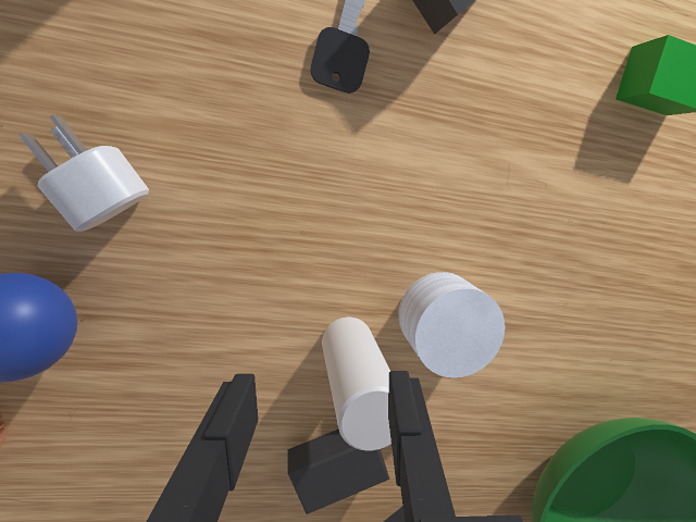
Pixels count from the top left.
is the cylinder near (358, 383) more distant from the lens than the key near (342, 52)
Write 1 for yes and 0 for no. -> 0
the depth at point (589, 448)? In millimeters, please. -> 216
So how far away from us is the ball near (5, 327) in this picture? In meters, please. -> 0.157
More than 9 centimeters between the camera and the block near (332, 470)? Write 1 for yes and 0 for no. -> 1
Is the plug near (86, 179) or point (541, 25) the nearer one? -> plug near (86, 179)
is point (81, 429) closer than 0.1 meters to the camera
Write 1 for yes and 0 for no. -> 0
